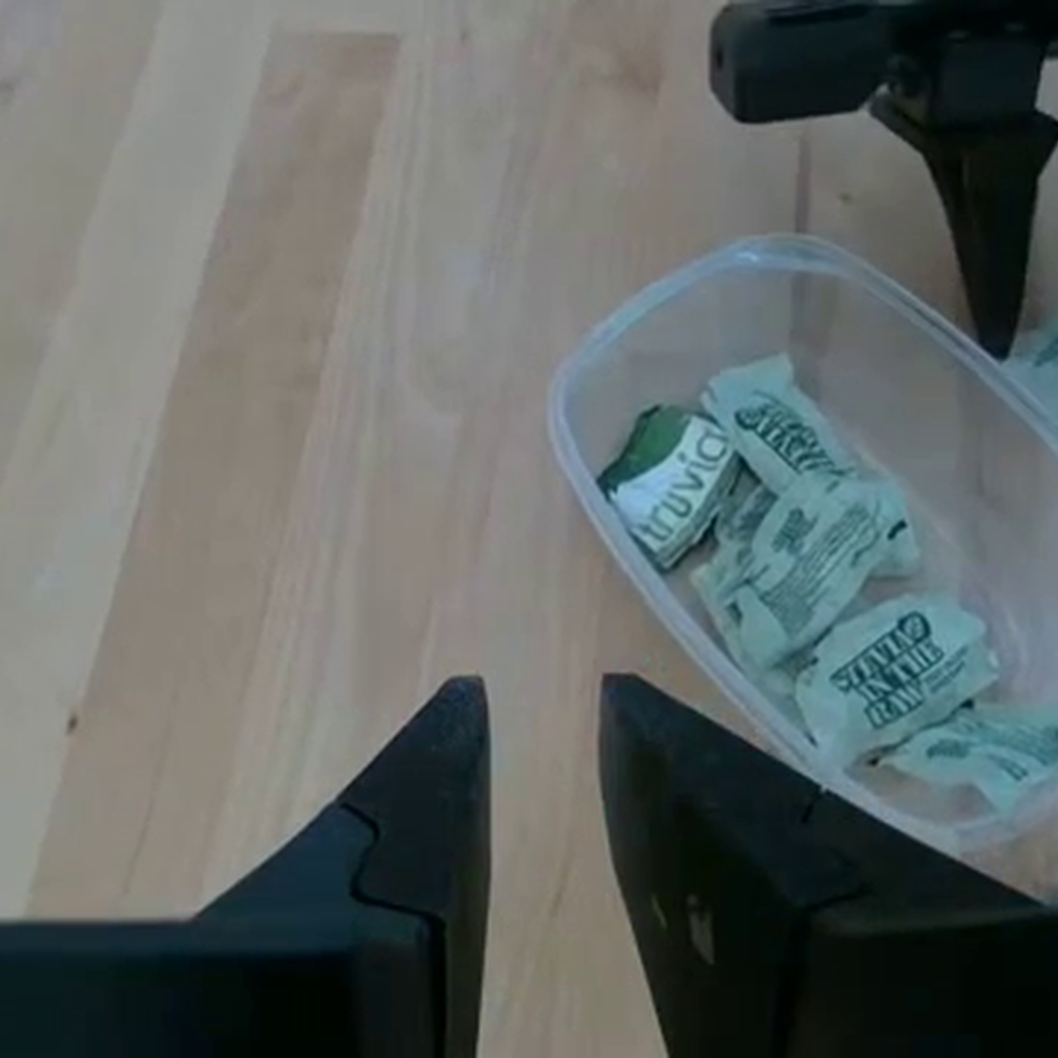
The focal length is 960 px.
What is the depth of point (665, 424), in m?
0.27
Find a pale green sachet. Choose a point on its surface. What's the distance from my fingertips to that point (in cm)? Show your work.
Where the fingertips would meet: pixel (533, 706), depth ≈ 11.0 cm
Pale green sachet: pixel (897, 665), depth ≈ 24.0 cm
Forward = object depth - fingertip depth = 24.0 - 11.0 = 13.0 cm
Right of the fingertips ≈ 10.4 cm
Down from the fingertips ≈ 1.3 cm
Distance = sqrt(forward^2 + right^2 + down^2) = sqrt(13.0^2 + 10.4^2 + 1.3^2) = 16.7 cm
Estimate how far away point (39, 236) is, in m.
0.32
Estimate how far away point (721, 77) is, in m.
0.22
